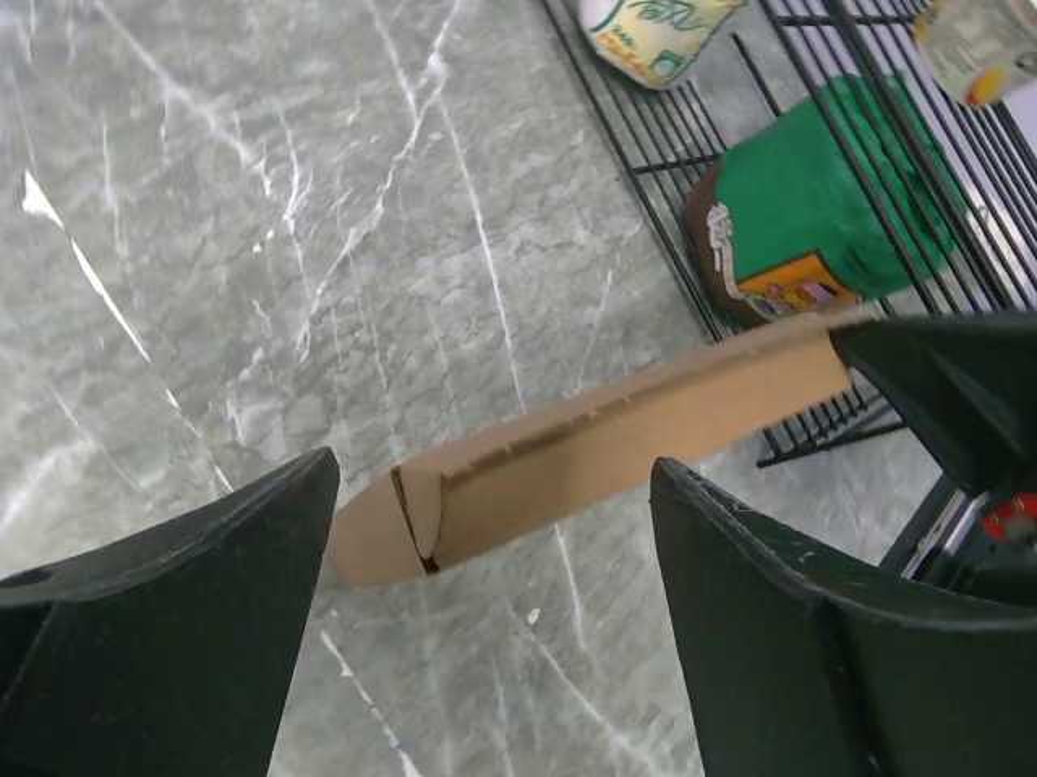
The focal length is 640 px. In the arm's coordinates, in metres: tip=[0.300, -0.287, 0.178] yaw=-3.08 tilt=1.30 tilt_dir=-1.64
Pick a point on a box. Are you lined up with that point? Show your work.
Box: at (459, 501)
Going straight down, the gripper lands at: (458, 486)
Error right in the picture ≈ 0.002 m
Error up in the picture ≈ -0.003 m
Picture right, in the arm's axes = (cos(yaw), sin(yaw)) = (cos(-3.08), sin(-3.08)) = (-0.998, -0.062)
Picture up, in the arm's axes = (-sin(yaw), cos(yaw)) = (0.062, -0.998)
Move = error right * picture right + error up * picture up = 0.002 * (-0.998, -0.062) + (-0.003) * (0.062, -0.998) = (-0.002, 0.003) m
New position = tip + move = (0.300, -0.287) + (-0.002, 0.003) = (0.298, -0.284) m
Length of the move = sqrt((-0.002)^2 + 0.003^2) = 0.004 m
Lined up (within 0.02 m)? 0.004 < 0.02, so yes
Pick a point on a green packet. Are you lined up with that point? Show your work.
Green packet: at (789, 238)
Going straight down, the gripper lands at: (458, 486)
Error right in the picture ≈ 0.205 m
Error up in the picture ≈ 0.175 m
Picture right, in the arm's axes = (cos(yaw), sin(yaw)) = (cos(-3.08), sin(-3.08)) = (-0.998, -0.062)
Picture up, in the arm's axes = (-sin(yaw), cos(yaw)) = (0.062, -0.998)
Move = error right * picture right + error up * picture up = 0.205 * (-0.998, -0.062) + 0.175 * (0.062, -0.998) = (-0.194, -0.187) m
New position = tip + move = (0.300, -0.287) + (-0.194, -0.187) = (0.106, -0.474) m
Length of the move = sqrt((-0.194)^2 + (-0.187)^2) = 0.269 m
Lined up (within 0.02 m)? 0.269 >= 0.02, so no
